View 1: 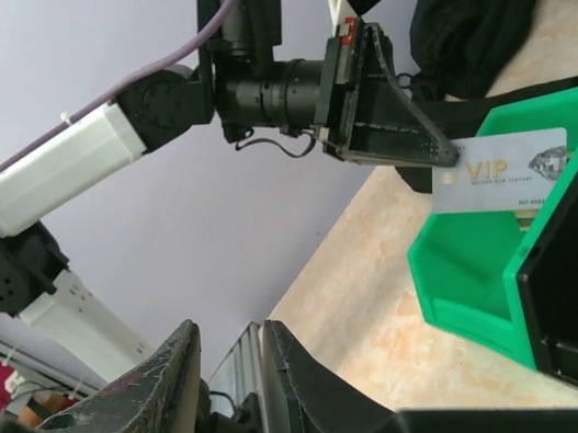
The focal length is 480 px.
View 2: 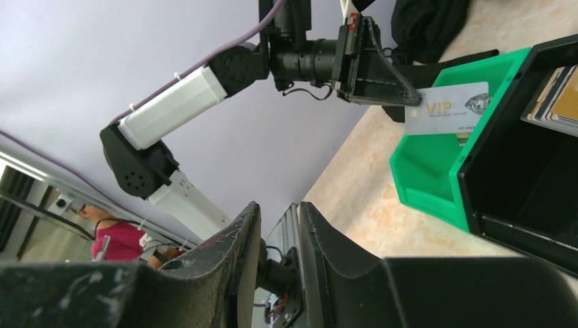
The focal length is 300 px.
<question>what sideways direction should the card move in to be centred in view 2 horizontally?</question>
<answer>left</answer>
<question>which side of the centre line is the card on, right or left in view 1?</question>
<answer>right</answer>
